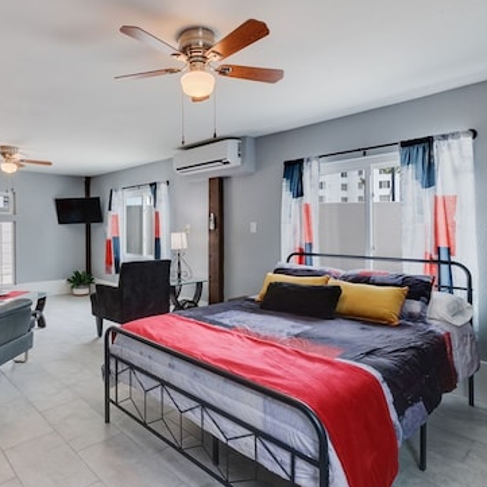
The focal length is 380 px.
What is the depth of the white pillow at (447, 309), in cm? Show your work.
Edges: (428, 303), (473, 315)
Actual size ≈ 34.3 cm
Size in the image = sqrt((473 - 428)^2 + (315 - 303)^2) = 47 px
Distance = focal length * actual size / size in the image = 380 * 34.3 / 47 = 277.3 cm
